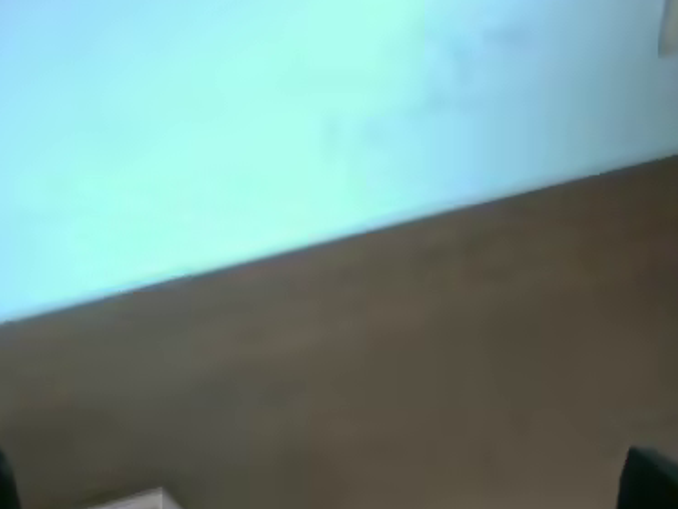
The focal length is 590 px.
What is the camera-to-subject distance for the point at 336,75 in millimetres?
549

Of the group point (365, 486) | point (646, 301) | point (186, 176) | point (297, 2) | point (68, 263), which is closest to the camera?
point (365, 486)

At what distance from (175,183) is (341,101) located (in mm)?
187

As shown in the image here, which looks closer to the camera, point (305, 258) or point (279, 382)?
point (279, 382)

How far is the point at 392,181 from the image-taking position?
2.097ft

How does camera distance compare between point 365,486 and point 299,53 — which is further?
point 299,53

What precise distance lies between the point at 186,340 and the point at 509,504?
0.349 metres

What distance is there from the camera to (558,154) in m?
0.648

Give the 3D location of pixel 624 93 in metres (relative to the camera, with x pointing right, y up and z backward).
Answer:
(0.284, 0.160, -0.610)

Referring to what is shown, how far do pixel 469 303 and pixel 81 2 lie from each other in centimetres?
43.3

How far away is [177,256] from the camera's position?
66.2cm

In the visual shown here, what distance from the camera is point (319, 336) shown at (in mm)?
584

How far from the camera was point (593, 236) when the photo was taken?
60.8cm

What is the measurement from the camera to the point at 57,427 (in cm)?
56.7

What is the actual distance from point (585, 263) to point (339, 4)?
13.16 inches

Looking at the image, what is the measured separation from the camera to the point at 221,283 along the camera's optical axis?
66.7 cm

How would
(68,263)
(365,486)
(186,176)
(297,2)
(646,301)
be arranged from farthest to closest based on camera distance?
(68,263), (186,176), (646,301), (297,2), (365,486)

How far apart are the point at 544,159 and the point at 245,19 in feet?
1.139

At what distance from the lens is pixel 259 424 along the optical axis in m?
0.526

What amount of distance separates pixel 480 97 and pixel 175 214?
1.088 ft

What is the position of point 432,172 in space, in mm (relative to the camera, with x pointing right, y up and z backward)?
(99, 87, -638)

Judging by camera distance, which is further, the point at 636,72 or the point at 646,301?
the point at 636,72

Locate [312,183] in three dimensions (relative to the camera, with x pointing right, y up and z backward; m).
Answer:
(-0.029, 0.074, -0.625)
